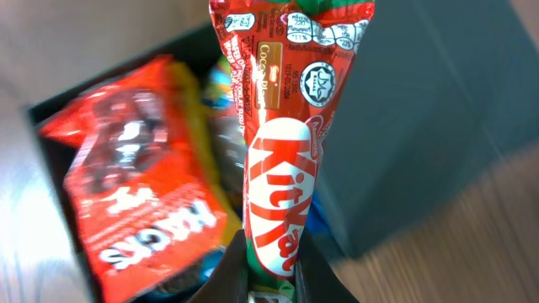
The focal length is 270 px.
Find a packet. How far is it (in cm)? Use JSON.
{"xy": [150, 214], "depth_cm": 18.1}
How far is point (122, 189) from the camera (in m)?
0.184
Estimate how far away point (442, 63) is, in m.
0.257
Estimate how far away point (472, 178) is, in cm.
25.0
